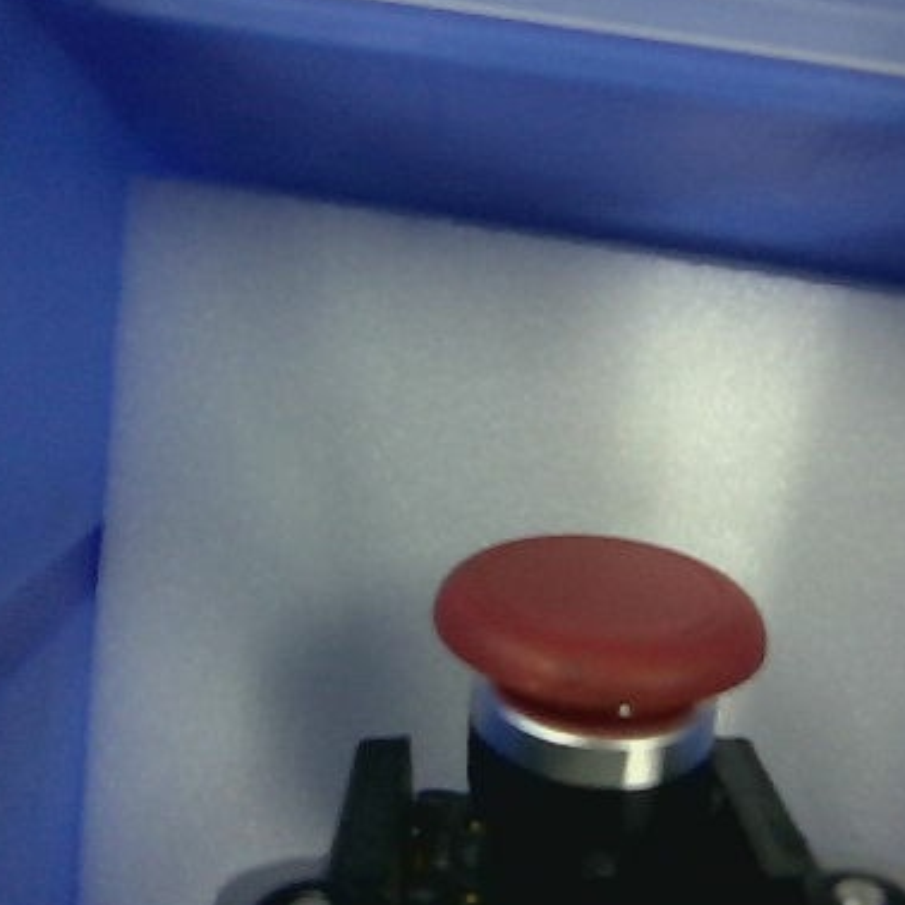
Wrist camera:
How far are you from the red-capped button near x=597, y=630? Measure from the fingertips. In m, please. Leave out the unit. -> 0.047
